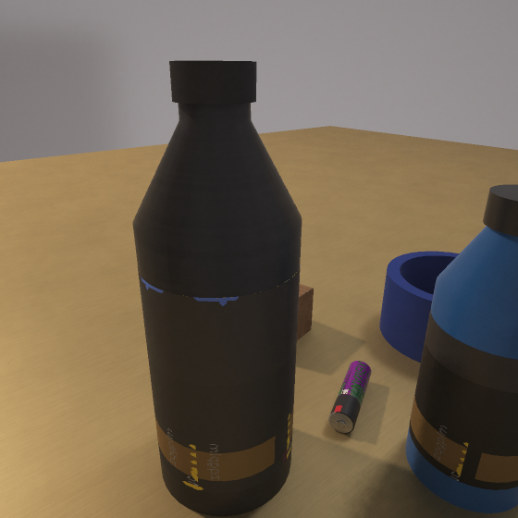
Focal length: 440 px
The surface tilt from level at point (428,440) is 90 degrees.
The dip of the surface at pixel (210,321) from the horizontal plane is 90 degrees.
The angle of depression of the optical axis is 24 degrees.
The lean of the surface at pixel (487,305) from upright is 28 degrees.
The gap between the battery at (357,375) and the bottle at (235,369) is 25 mm.
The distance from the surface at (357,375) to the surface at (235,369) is 124 mm.
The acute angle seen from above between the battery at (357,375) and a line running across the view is 66 degrees.
